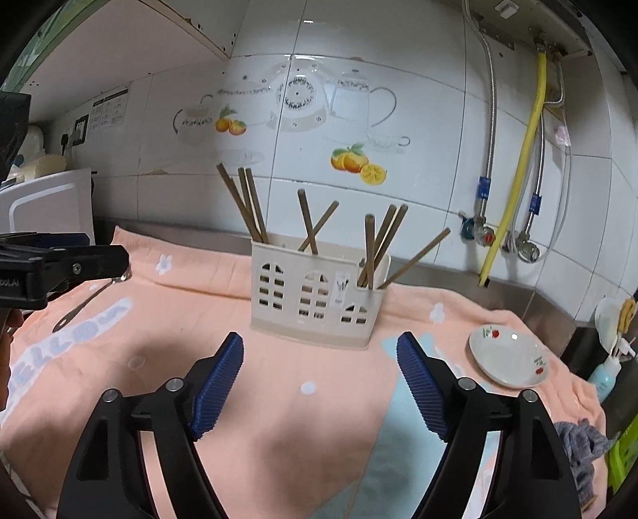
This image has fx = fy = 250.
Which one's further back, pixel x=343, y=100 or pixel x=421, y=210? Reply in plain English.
Pixel x=421, y=210, by depth.
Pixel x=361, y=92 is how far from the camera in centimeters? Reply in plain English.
33.9 cm, roughly.
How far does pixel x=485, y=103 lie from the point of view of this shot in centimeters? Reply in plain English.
31.1 cm from the camera.
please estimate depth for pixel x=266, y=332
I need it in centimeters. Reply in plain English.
37.2 cm.
